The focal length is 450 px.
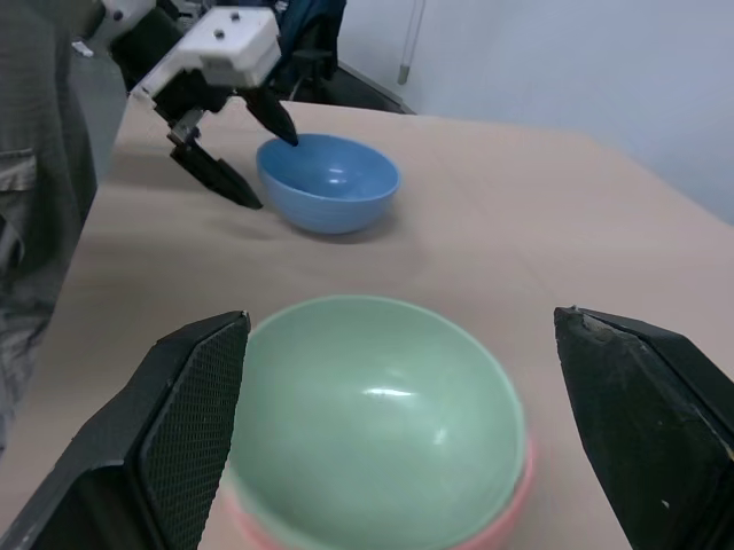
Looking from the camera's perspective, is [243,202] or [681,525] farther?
[243,202]

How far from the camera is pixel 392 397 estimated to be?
10.39 inches

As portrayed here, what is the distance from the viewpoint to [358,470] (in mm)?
241

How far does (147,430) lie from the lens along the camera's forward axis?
60 millimetres

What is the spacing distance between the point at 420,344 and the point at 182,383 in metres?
0.204

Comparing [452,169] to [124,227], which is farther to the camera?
[452,169]

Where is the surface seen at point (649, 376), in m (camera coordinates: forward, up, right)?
(0.069, -0.016, 0.044)

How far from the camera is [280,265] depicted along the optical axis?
1.183ft

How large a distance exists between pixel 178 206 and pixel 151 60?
125 millimetres

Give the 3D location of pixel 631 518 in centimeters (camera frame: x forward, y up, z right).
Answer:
(7.2, -4.0, 4.4)

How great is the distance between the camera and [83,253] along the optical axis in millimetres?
331

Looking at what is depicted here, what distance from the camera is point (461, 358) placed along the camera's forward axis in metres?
0.250

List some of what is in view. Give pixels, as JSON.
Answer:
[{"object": "pink bowl", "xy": [520, 496]}]

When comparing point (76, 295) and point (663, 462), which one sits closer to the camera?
point (663, 462)

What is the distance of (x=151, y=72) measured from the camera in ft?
0.986

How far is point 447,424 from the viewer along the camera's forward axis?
24.6cm

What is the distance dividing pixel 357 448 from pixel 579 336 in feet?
0.612

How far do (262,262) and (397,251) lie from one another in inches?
4.79
